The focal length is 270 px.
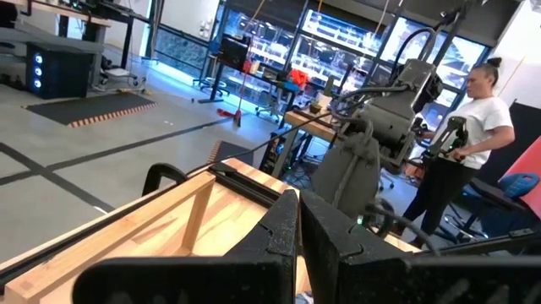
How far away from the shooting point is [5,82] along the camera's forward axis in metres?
2.916

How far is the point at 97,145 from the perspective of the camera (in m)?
2.411

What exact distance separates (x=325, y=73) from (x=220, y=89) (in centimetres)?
191.9

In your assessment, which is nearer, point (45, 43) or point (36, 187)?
point (36, 187)

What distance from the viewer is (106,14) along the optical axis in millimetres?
3396

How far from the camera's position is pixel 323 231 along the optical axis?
0.071 metres

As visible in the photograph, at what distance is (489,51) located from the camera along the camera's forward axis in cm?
379.7

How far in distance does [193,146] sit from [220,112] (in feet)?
5.448

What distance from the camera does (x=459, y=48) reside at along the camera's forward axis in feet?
12.982

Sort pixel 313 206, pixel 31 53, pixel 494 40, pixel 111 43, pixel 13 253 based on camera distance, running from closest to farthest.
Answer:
pixel 313 206 → pixel 13 253 → pixel 31 53 → pixel 494 40 → pixel 111 43

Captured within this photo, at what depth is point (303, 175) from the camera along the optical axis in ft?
9.379

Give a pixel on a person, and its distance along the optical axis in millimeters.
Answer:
[469, 144], 2008 millimeters

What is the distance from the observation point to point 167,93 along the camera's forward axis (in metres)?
4.697

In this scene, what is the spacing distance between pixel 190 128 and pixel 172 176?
3072 millimetres

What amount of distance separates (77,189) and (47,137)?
82.3 centimetres

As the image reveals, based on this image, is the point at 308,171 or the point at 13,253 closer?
the point at 13,253

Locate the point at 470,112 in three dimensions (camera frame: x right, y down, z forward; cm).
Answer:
(148.5, -31.6, 203.6)

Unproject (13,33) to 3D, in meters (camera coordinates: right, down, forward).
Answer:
(-2.638, -1.233, 2.754)
